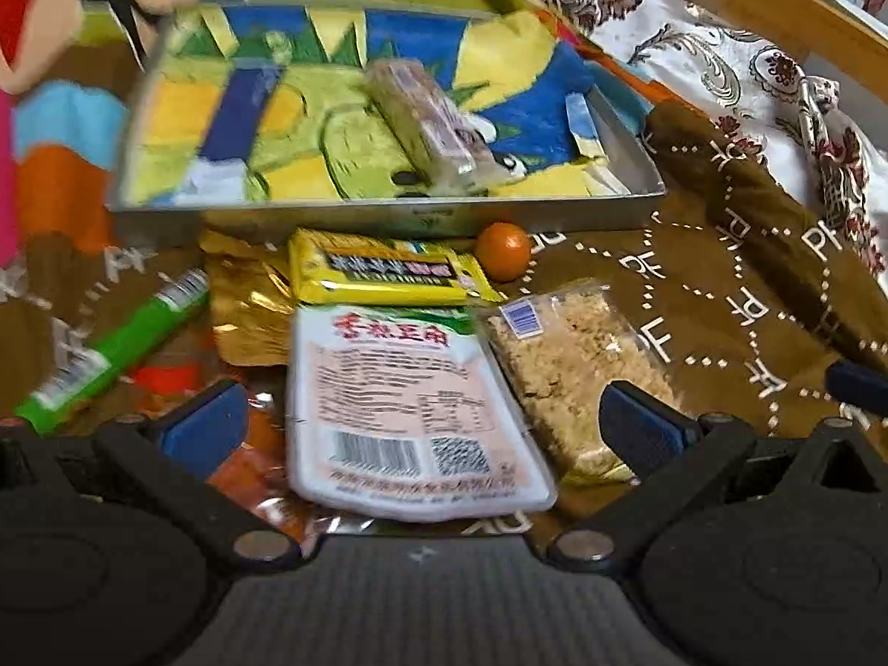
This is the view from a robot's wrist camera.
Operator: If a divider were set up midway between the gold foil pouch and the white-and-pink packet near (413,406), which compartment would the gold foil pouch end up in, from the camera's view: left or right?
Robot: left
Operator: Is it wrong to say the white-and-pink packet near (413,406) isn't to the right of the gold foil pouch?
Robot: yes
